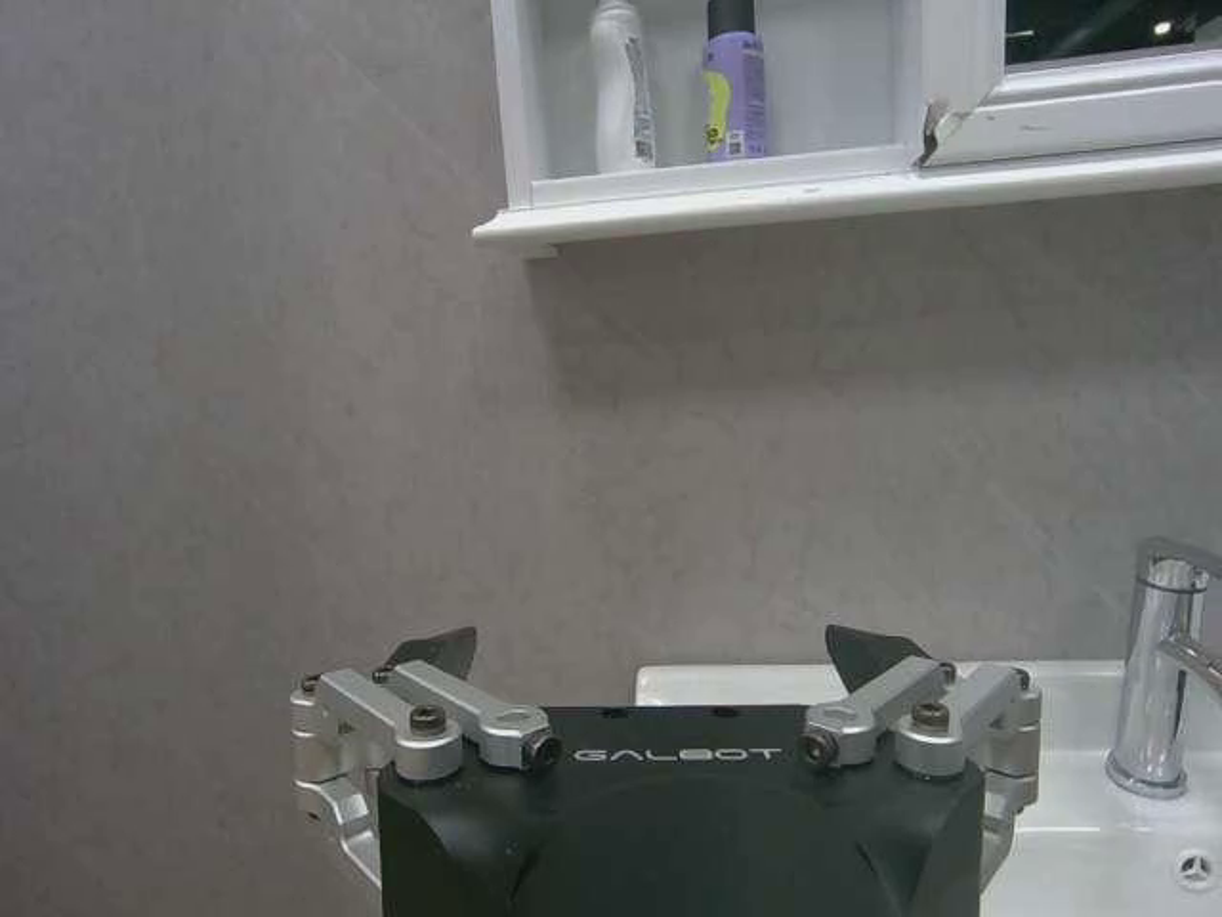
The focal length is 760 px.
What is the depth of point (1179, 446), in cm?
57.7
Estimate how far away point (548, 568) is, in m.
0.649
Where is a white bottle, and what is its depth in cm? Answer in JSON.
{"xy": [621, 86], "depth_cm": 51.4}
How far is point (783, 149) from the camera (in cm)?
55.8
